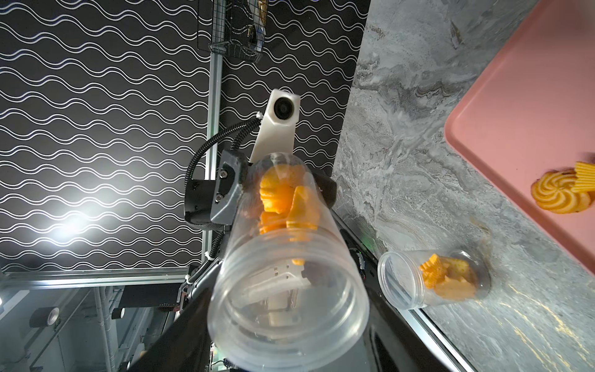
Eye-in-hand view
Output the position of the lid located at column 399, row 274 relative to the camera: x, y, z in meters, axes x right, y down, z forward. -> (0.141, 0.109, 0.262)
